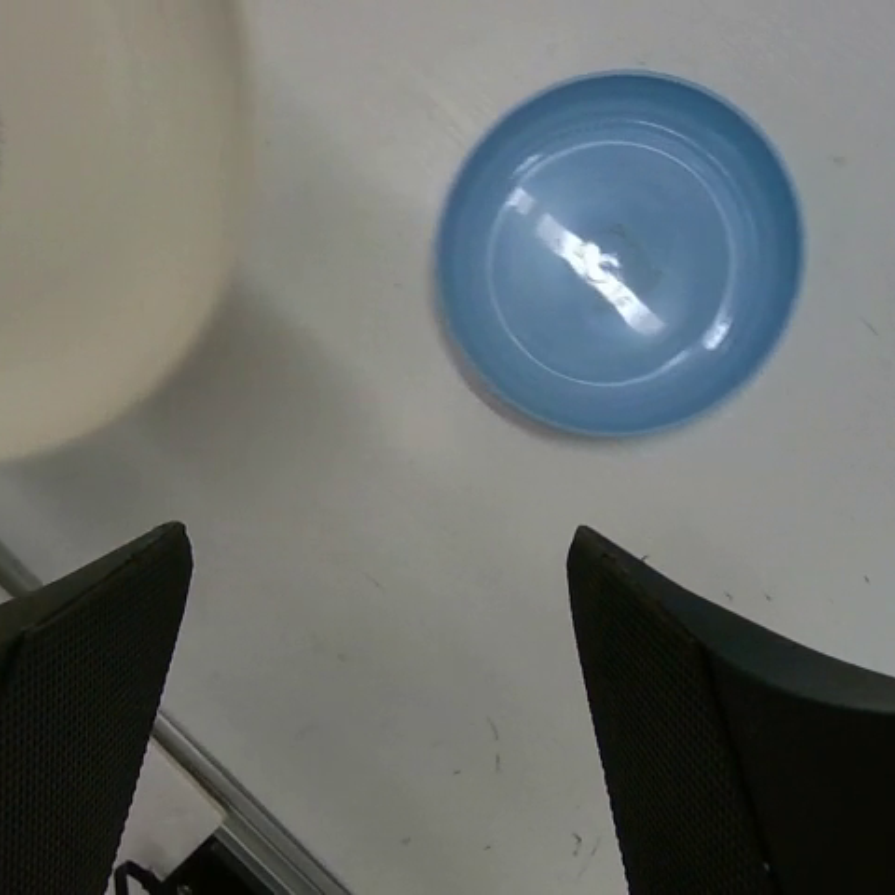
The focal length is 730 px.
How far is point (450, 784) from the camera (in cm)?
45.4
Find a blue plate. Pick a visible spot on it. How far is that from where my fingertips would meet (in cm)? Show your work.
Where the fingertips would meet: pixel (377, 540), depth ≈ 14.9 cm
Blue plate: pixel (621, 232), depth ≈ 41.9 cm
Ahead = object depth − fingertip depth = 41.9 − 14.9 = 27.0 cm
Right of the fingertips ≈ 12.9 cm
Down from the fingertips ≈ -14.7 cm
Distance = √(ahead² + right² + down²) = √(27.0² + 12.9² + (-14.7)²) = 33.3 cm
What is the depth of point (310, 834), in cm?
46.5
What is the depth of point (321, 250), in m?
0.441
